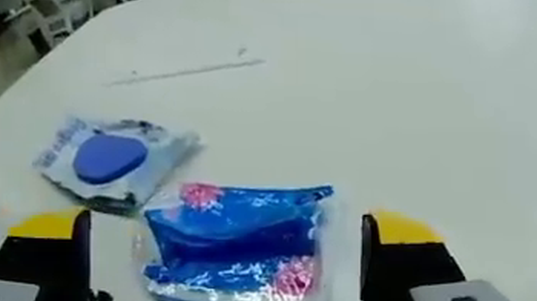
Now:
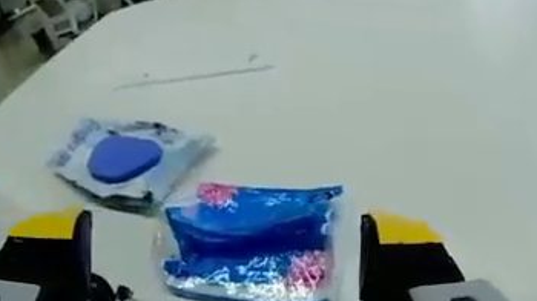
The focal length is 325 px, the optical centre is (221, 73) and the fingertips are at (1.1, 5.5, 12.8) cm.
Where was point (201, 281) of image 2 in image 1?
[183, 288]
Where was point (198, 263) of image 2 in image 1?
[180, 268]
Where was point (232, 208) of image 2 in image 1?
[216, 210]
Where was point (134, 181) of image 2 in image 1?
[117, 182]
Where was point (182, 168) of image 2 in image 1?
[167, 167]
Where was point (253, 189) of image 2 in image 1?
[239, 190]
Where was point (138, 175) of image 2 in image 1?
[122, 176]
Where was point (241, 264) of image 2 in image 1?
[225, 270]
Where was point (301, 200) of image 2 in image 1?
[289, 201]
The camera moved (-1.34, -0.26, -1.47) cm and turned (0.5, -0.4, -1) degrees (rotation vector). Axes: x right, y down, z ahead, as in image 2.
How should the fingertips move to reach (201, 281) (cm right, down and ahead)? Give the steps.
Same point in image 1: (183, 288)
Lens distortion: too large to triangulate
Estimated depth ≈ 20.6 cm
Right of the camera ≈ -1.5 cm
Down from the camera ≈ 15.5 cm
From the fingertips = (right, down, depth) − fingertips = (-1.5, 15.5, 20.6) − (1.1, 5.5, 12.8) = (-2.6, 10.0, 7.8) cm
Would closing now pinch that exact spot? no
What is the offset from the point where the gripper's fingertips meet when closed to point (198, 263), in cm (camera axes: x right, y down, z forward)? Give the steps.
Same point in image 1: (180, 268)
Lens distortion: too large to triangulate
Estimated depth ≈ 22.0 cm
Right of the camera ≈ -1.7 cm
Down from the camera ≈ 14.7 cm
From the fingertips = (right, down, depth) − fingertips = (-1.7, 14.7, 22.0) − (1.1, 5.5, 12.8) = (-2.8, 9.2, 9.2) cm
Would closing now pinch that exact spot? no
